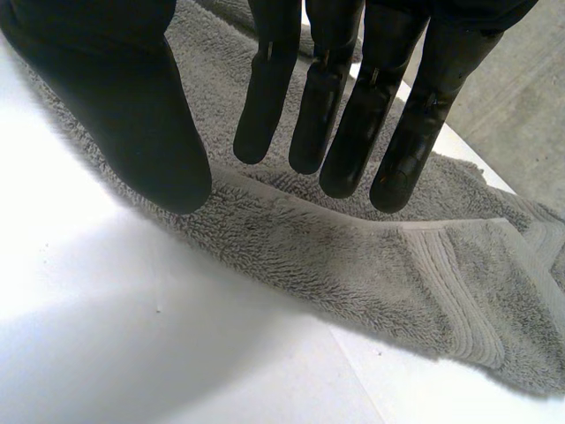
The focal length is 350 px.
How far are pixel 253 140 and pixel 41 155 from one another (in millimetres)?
95

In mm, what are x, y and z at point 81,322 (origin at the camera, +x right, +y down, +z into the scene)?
(-71, 41, 123)

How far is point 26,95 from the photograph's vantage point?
0.164 metres

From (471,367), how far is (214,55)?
0.881 feet

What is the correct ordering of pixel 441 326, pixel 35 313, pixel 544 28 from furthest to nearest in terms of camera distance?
pixel 544 28 → pixel 441 326 → pixel 35 313

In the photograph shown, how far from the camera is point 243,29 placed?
0.286 metres

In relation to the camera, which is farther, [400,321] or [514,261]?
[514,261]

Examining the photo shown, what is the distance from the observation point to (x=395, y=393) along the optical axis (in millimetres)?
169

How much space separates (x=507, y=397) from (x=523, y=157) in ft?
1.602

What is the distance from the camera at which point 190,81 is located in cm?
23.4

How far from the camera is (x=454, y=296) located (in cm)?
21.0

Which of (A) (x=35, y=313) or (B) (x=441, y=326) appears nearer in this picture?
(A) (x=35, y=313)

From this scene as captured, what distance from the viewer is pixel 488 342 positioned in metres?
0.204

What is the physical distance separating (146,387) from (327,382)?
7.7cm

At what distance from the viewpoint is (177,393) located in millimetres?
124

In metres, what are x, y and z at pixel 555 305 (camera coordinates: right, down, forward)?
(0.181, 0.063, 0.226)

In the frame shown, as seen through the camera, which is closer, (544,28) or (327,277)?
(327,277)

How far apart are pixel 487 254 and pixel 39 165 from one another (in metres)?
0.267

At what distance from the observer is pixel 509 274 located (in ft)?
0.768

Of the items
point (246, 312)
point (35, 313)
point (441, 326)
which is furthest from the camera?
point (441, 326)

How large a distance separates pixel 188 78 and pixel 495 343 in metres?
0.256

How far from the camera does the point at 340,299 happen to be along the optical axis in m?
0.177

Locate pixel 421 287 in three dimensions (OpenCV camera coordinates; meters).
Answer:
(0.083, 0.046, 0.203)
